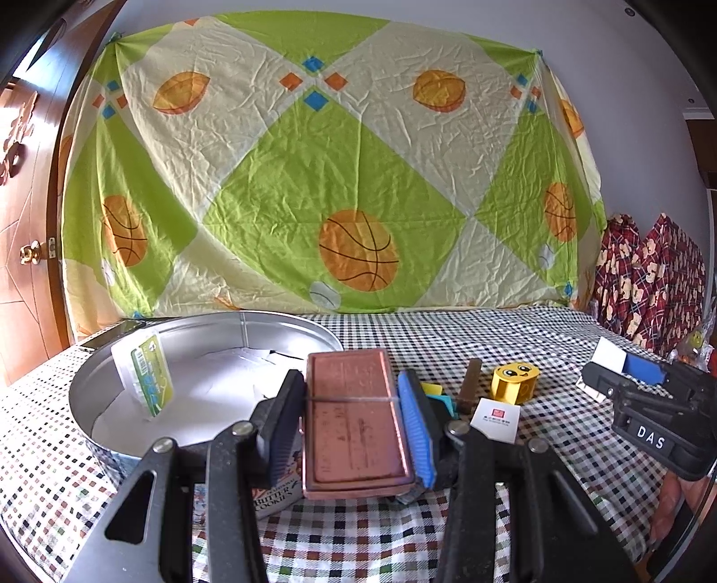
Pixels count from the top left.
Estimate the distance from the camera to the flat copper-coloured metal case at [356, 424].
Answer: Estimated at 10 cm.
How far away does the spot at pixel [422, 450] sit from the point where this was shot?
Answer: It's 8 cm away.
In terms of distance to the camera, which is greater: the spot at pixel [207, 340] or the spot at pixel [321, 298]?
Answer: The spot at pixel [321, 298].
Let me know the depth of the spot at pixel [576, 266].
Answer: Roughly 55 cm from the viewpoint.
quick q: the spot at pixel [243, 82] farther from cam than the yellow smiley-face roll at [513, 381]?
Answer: yes
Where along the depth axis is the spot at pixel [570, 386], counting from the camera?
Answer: Around 25 cm.
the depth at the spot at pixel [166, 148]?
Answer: About 39 cm.
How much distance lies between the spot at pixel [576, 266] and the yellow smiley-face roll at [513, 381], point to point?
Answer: approx 58 cm
